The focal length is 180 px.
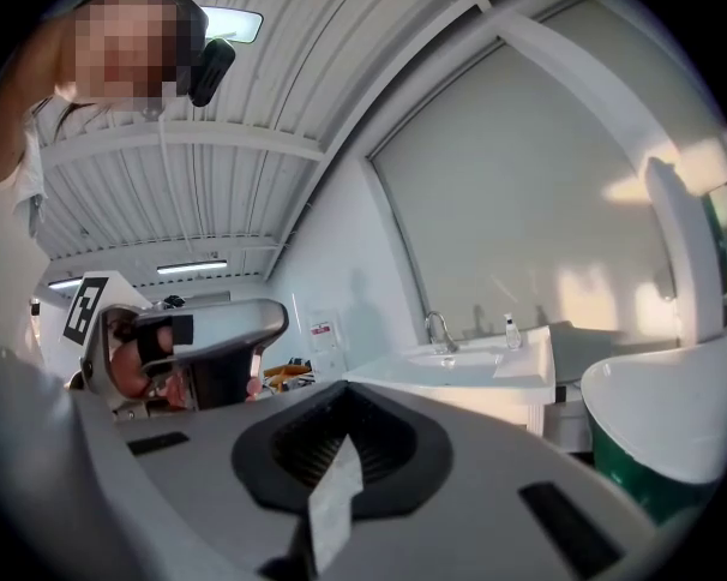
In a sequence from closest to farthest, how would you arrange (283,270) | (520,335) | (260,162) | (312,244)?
(520,335) < (260,162) < (312,244) < (283,270)

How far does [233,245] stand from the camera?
2.38 m

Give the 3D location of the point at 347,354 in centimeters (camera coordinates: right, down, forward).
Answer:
(-17.0, 68.2, 185.1)

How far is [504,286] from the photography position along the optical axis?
0.86 metres

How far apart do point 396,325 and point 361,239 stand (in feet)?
2.50

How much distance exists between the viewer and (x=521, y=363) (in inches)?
20.46

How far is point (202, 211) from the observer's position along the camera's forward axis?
1674 millimetres

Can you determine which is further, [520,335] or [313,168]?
[313,168]

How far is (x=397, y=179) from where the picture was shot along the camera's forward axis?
1327 millimetres

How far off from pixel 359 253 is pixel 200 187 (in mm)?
1860

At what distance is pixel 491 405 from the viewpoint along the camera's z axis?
15.82 inches

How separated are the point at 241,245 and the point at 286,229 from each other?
779 mm

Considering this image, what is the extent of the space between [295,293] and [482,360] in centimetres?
270.3

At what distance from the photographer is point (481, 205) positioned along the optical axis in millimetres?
899

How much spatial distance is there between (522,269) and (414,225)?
765 millimetres

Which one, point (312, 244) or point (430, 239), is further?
point (312, 244)

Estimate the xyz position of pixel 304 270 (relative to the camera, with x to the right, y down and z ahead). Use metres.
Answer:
(-0.842, -0.284, 2.489)

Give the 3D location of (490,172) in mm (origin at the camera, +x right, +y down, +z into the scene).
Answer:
(730, -681, 822)

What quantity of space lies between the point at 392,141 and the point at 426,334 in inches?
63.04

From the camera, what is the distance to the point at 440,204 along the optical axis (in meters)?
1.09

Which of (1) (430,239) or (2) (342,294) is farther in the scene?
(2) (342,294)

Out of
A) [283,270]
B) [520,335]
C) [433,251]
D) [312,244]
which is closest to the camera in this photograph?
[520,335]

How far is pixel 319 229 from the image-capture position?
80.05 inches
